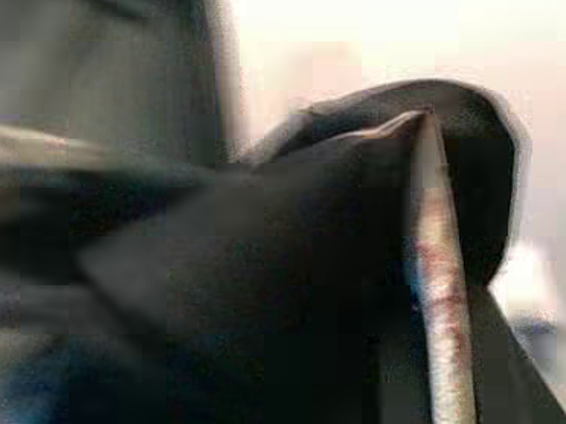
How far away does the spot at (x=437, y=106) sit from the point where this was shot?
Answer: 3.8 inches.
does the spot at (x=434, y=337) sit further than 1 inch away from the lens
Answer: Yep.
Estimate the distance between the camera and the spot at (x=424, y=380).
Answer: 2.7 inches.
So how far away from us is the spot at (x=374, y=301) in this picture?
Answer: 3.2 inches.
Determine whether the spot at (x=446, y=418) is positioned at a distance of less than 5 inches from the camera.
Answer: Yep.
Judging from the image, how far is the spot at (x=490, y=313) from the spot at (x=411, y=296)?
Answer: 0.4 inches.
